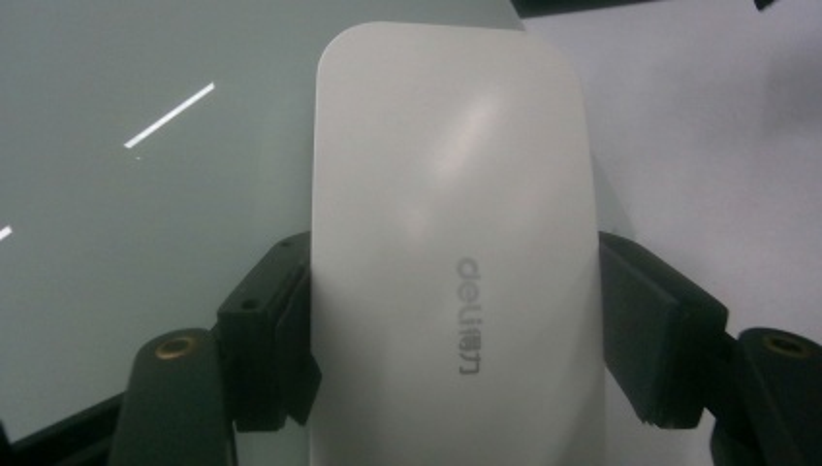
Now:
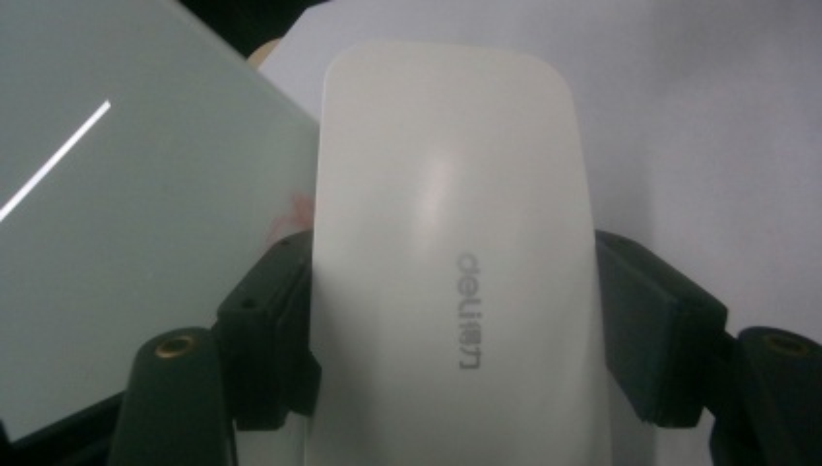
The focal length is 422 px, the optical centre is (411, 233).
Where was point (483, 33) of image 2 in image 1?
[618, 70]
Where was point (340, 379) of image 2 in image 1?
moved
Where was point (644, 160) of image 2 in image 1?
[759, 173]
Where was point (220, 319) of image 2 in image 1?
on the gripper
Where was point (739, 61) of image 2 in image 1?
out of view
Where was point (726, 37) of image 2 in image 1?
out of view
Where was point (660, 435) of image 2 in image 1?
hidden
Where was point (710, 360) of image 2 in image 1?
on the gripper
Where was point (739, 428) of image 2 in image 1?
on the gripper
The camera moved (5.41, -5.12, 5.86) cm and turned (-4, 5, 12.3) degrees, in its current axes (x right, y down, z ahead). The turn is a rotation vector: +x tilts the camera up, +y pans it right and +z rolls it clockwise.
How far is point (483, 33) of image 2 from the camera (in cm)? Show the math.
Match in image 1: (618, 70)
Lens distortion: small
Corrected for the turn = (618, 70) rotated by (4, -5, -12.3) degrees = (538, 5)
Shift in x = 538 − 483 = 55 px
Pixels from centre = 538 − 411 = 127 px
Depth = (focal length × move right − pixels from centre × move ahead) ÷ shift = (422 × 5.41 − 127 × 5.86) ÷ 55 = (2283.02 − 744.22) ÷ 55 = 1538.8 ÷ 55 = 28.0 cm
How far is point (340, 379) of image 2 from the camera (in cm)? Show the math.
Match in image 1: it moved, so can't triangulate
Depth ≈ 7.3 cm
